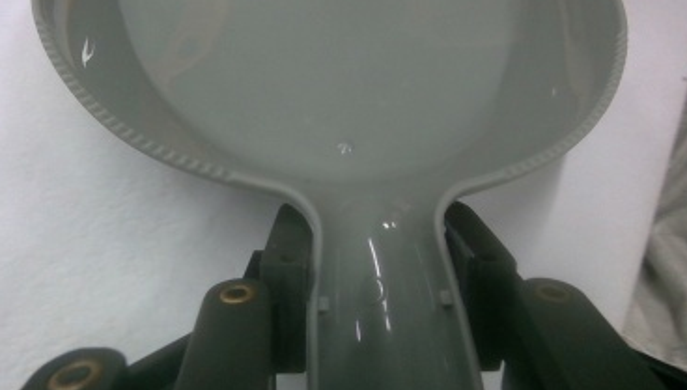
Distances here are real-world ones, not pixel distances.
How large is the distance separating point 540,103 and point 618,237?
68 mm

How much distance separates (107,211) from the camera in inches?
5.46

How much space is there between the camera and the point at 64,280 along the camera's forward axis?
0.129 metres

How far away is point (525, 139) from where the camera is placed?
124 mm

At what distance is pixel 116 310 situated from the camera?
0.128 metres

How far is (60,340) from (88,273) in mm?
22

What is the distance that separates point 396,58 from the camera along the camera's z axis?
0.160 meters

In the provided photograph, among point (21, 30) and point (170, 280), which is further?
point (21, 30)

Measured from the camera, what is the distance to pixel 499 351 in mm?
73

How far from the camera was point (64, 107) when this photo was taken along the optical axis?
0.150 meters

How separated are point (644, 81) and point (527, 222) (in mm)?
105

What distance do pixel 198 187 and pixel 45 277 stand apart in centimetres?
5.7

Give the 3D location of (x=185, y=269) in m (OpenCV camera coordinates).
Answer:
(-0.050, 0.024, 0.126)

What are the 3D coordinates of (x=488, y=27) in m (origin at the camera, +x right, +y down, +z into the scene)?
(0.060, -0.069, 0.170)

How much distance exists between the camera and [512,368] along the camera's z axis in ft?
0.219

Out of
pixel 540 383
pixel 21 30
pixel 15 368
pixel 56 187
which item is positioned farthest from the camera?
pixel 21 30

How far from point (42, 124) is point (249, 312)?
0.443ft

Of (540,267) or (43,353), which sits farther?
(540,267)

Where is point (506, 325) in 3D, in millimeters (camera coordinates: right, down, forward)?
(28, 22, 69)

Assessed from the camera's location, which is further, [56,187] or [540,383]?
[56,187]

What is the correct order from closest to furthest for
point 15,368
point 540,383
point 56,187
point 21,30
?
1. point 540,383
2. point 15,368
3. point 56,187
4. point 21,30

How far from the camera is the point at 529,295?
0.066m

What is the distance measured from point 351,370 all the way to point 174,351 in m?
0.030
